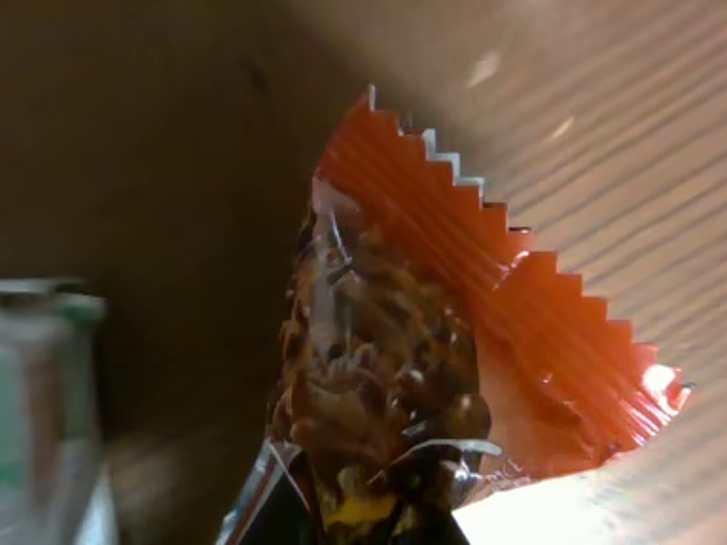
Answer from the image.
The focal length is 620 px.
Q1. which of the surface at (x=392, y=235) and the surface at (x=616, y=176) does the camera see from farther away
Reply in plain English.
A1. The surface at (x=616, y=176), by depth.

Q2. Give me the range from the camera to the surface at (x=351, y=349). Reply in plain English.
A2. Looks like 7.4 centimetres.

Q3. i need the depth for the surface at (x=334, y=544)
Reply in plain English.
A3. Maybe 7.0 centimetres.

Q4. Work out whether the surface at (x=714, y=190) or the surface at (x=69, y=301) is the more distant one. Reply in plain English.
A4. That would be the surface at (x=714, y=190).

Q5. Depth reading at the surface at (x=21, y=368)? Reply in plain English.
A5. Estimated at 7.5 centimetres.

Q6. Tell me how far it is between the surface at (x=21, y=368) and the surface at (x=351, y=349). Reply in plain English.
A6. Around 4.1 centimetres, point to point.

Q7. From the surface at (x=616, y=176), how far is the surface at (x=334, y=544)? Reply in plain English.
A7. They're about 8.2 centimetres apart.

Q8. how far away is the surface at (x=714, y=190) from the surface at (x=69, y=301)
Reply in plain English.
A8. About 11.7 centimetres, straight-line.

